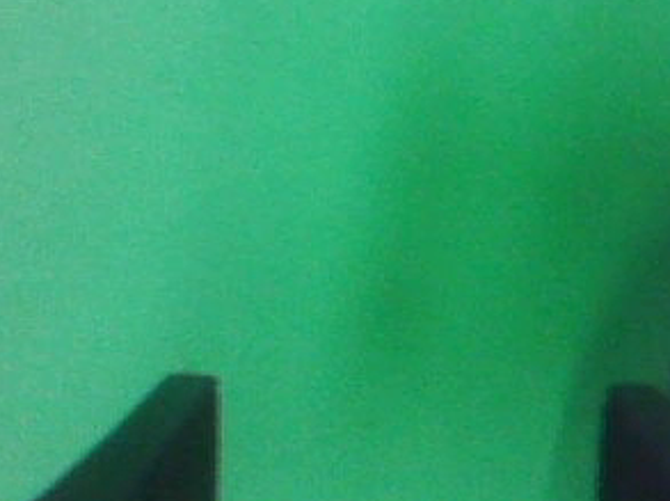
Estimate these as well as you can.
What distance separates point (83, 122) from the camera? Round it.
around 22 cm
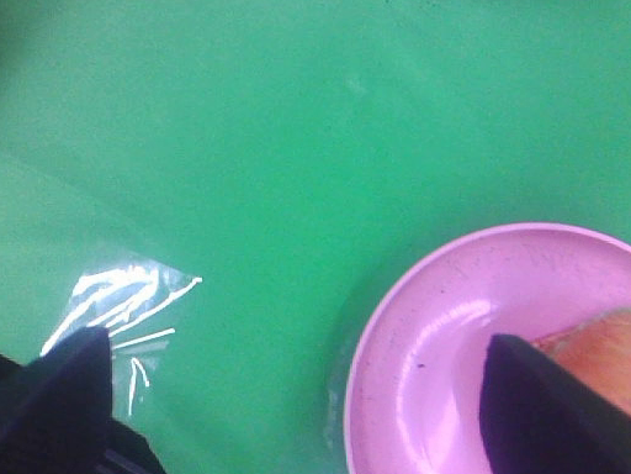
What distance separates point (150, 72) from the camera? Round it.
around 35 cm
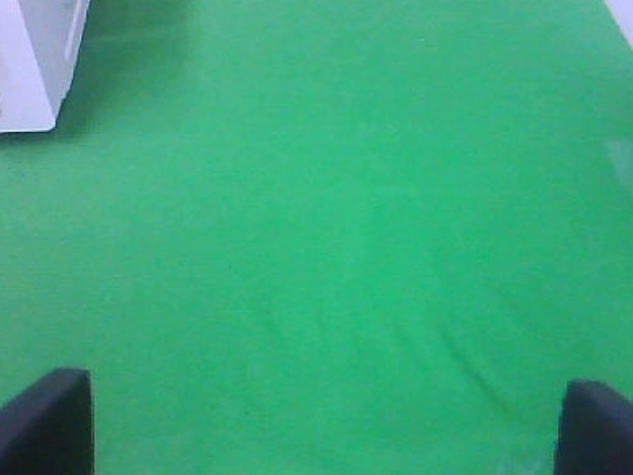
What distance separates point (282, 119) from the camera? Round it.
around 54 cm
